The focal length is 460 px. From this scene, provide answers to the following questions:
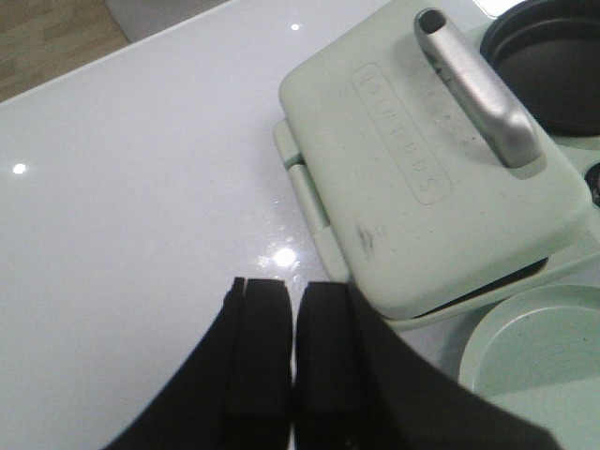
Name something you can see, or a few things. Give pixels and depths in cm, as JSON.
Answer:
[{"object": "lid", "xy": [422, 159], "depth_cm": 34.1}]

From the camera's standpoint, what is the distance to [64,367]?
18.10 inches

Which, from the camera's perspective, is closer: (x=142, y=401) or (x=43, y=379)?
(x=142, y=401)

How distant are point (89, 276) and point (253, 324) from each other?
0.471 metres

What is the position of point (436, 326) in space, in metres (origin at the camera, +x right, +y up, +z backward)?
(0.116, -0.105, -0.396)

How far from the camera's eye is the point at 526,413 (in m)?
0.346

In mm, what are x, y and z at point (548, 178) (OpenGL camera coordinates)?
(157, 16, -294)

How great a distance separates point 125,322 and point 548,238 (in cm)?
39.0

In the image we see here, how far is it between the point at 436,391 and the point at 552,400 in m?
0.343

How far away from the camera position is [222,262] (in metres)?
0.478

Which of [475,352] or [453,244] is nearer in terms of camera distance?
[453,244]

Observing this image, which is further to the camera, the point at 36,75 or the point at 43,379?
the point at 36,75

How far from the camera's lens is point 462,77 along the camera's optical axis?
30.8cm

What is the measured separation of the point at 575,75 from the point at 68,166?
0.584 m

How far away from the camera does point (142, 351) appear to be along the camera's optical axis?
17.66 inches

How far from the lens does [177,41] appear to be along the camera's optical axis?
0.677 metres

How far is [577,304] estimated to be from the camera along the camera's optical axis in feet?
1.215

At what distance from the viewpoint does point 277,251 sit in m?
0.471
